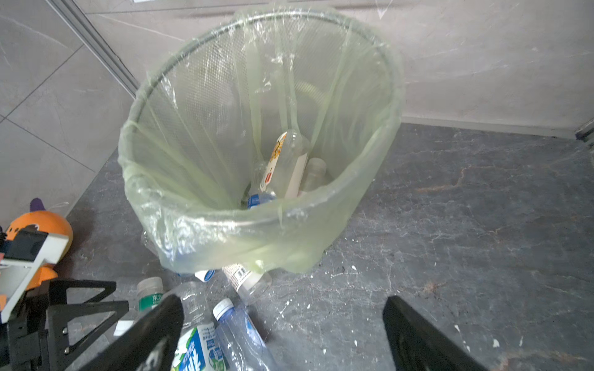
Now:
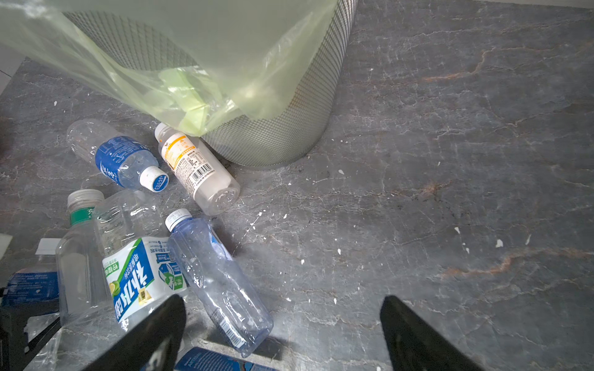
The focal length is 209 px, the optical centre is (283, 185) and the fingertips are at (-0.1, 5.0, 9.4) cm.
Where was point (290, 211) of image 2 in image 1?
[313, 301]
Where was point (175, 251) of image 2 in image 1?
[219, 337]
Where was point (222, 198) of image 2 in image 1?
[257, 288]
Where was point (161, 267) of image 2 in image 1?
[210, 353]
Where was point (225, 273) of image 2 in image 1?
[259, 359]
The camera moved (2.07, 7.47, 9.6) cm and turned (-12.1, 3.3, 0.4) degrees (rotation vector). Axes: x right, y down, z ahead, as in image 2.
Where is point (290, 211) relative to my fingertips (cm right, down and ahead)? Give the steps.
Match in image 1: (313, 301)
Lens distortion: small, but non-square pixels can throw off triangulation
Depth ≈ 29.9 cm
Right of the camera ≈ 1.0 cm
Down from the camera ≈ 3.5 cm
From the fingertips = (right, down, depth) − fingertips = (1.0, 3.5, 29.9) − (-0.1, 5.0, 9.4) = (1.1, -1.5, 20.5) cm
If I closed now, would that point be between the fingertips? no
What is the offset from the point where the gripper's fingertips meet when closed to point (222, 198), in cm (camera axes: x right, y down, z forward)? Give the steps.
Match in image 1: (257, 288)
Lens distortion: small, but non-square pixels can throw off triangulation
Depth ≈ 27.9 cm
Right of the camera = (x − centre x) × depth / focal length = (222 − 283) × 27.9 / 209 = -8.1 cm
Down from the camera = (y − centre y) × depth / focal length = (198 − 185) × 27.9 / 209 = 1.7 cm
From the fingertips = (right, down, depth) − fingertips = (-8.1, 1.7, 27.9) − (-0.1, 5.0, 9.4) = (-8.0, -3.3, 18.5) cm
If I closed now, would that point be between the fingertips? no
